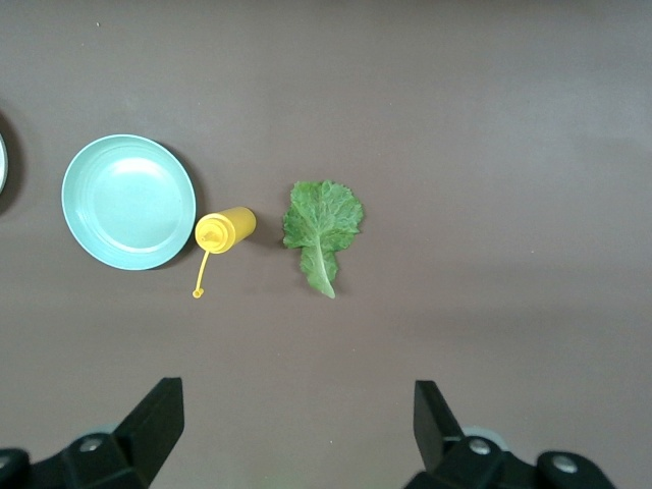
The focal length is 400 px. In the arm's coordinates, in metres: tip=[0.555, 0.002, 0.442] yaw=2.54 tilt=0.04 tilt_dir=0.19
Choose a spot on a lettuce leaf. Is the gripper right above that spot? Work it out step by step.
Lettuce leaf: at (323, 226)
Where the gripper would land: (327, 244)
Gap right in the image ≈ -0.005 m
Gap up in the image ≈ 0.027 m
Image right, in the arm's axes = (cos(yaw), sin(yaw)) = (cos(2.54), sin(2.54)) = (-0.824, 0.566)
Image up, in the arm's axes = (-sin(yaw), cos(yaw)) = (-0.566, -0.824)
Move = gap right × image right + gap up × image up = -0.005 × (-0.824, 0.566) + 0.027 × (-0.566, -0.824) = (-0.011, -0.025) m
Target = tip + move = (0.555, 0.002) + (-0.011, -0.025) = (0.544, -0.023) m
Distance to move = √((-0.011)² + (-0.025)²) = 0.027 m
Lined up (within 0.02 m)? 0.027 ≥ 0.02, so no
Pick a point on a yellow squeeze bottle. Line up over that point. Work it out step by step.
Yellow squeeze bottle: at (226, 228)
Where the gripper would land: (327, 244)
Gap right in the image ≈ -0.112 m
Gap up in the image ≈ 0.037 m
Image right, in the arm's axes = (cos(yaw), sin(yaw)) = (cos(2.54), sin(2.54)) = (-0.824, 0.566)
Image up, in the arm's axes = (-sin(yaw), cos(yaw)) = (-0.566, -0.824)
Move = gap right × image right + gap up × image up = -0.112 × (-0.824, 0.566) + 0.037 × (-0.566, -0.824) = (0.071, -0.094) m
Target = tip + move = (0.555, 0.002) + (0.071, -0.094) = (0.626, -0.092) m
Distance to move = √(0.071² + (-0.094)²) = 0.118 m
Already lined up (within 0.02 m)? 0.118 ≥ 0.02, so no
